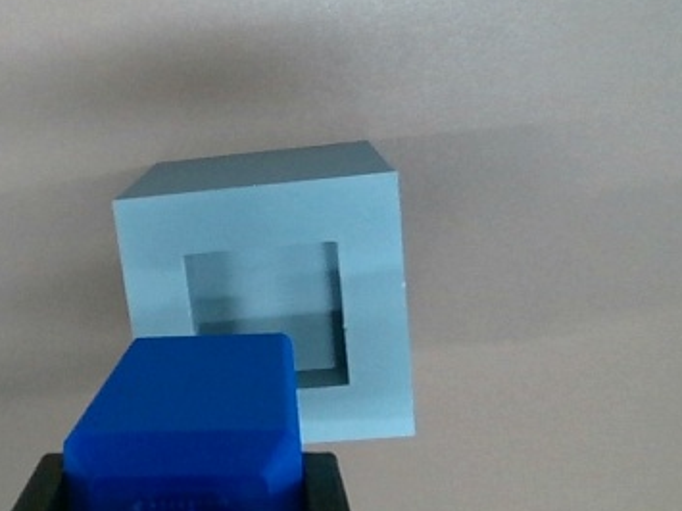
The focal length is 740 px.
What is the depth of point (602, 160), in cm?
30.1
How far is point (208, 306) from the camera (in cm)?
25.1
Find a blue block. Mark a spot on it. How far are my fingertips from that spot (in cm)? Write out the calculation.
Where the fingertips would meet: pixel (194, 470), depth ≈ 15.5 cm
Blue block: pixel (260, 243), depth ≈ 23.7 cm
Ahead = object depth - fingertip depth = 23.7 - 15.5 = 8.2 cm
Right of the fingertips ≈ 1.6 cm
Down from the fingertips ≈ -4.5 cm
Total distance = √(ahead² + right² + down²) = √(8.2² + 1.6² + (-4.5)²) = 9.5 cm
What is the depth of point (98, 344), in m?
0.330
